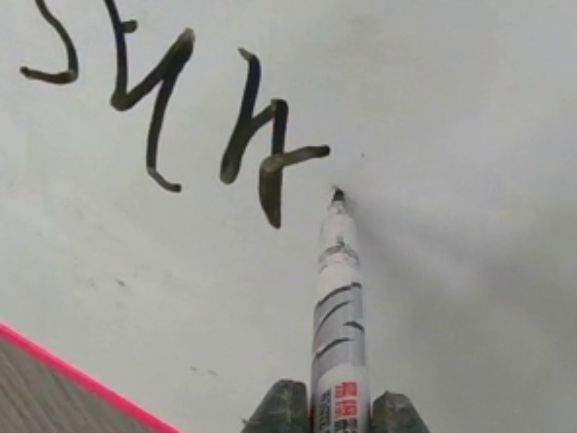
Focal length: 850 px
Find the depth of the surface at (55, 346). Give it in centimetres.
29.0 centimetres.

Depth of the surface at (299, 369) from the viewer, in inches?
9.3 inches, roughly.

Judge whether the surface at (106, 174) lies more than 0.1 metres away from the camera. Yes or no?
Yes

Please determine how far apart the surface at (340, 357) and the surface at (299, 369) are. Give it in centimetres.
9.2 centimetres

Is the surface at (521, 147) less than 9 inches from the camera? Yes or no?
Yes

